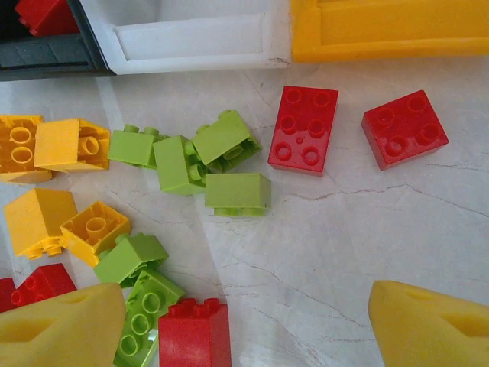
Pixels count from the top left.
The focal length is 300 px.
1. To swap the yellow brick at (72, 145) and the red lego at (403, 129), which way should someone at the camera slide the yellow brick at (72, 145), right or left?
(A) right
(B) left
A
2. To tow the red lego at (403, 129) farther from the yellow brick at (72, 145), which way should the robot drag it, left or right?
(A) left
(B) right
B
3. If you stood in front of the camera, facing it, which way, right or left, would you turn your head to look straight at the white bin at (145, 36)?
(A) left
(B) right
B
